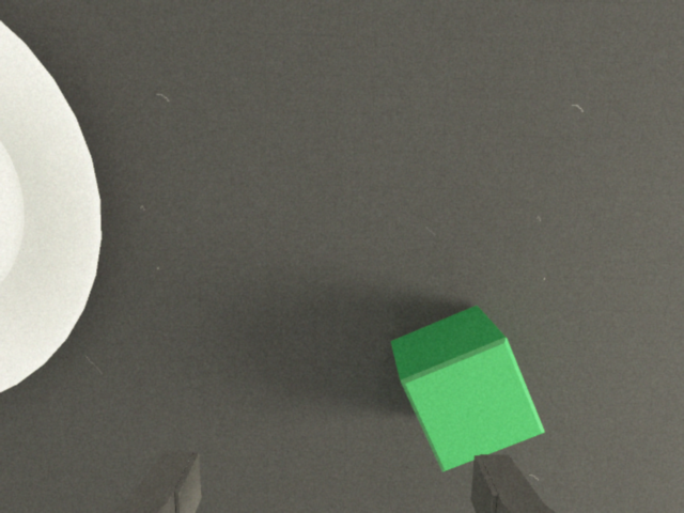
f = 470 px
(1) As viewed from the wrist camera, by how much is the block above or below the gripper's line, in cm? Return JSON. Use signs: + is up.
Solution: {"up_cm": 0.1}
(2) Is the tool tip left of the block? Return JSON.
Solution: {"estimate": true}
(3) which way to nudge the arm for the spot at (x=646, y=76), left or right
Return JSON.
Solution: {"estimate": "right"}
